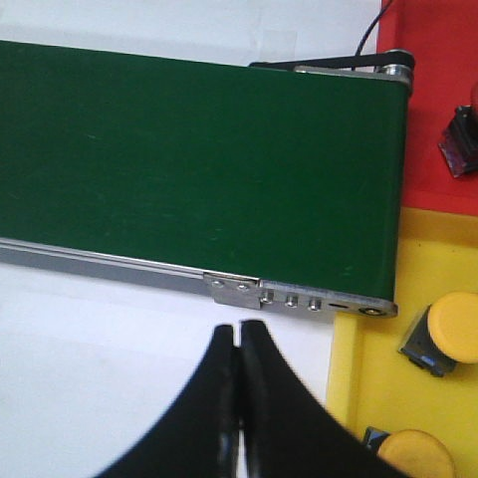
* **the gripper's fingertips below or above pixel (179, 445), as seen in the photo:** Above.
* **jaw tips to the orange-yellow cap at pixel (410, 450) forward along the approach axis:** 0.091m.
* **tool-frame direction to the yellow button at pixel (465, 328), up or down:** Down.
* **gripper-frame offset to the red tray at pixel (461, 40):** Right: 0.185m, then up: 0.072m, then forward: 0.350m.
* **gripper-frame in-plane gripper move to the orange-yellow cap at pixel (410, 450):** Right: 0.082m, then down: 0.116m.
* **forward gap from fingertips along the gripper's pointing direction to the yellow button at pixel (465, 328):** 0.129m.
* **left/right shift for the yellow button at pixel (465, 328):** Right: 0.118m.
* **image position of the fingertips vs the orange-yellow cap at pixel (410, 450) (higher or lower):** Higher.
